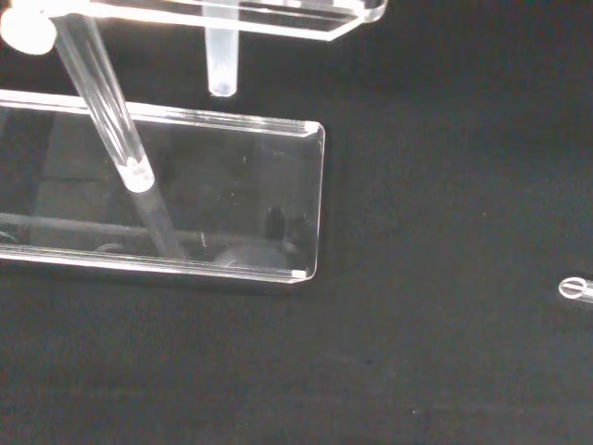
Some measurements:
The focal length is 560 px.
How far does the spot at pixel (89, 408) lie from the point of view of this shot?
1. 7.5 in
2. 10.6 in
2
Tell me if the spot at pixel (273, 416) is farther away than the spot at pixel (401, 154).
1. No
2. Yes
1
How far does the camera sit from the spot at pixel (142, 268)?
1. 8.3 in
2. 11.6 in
2
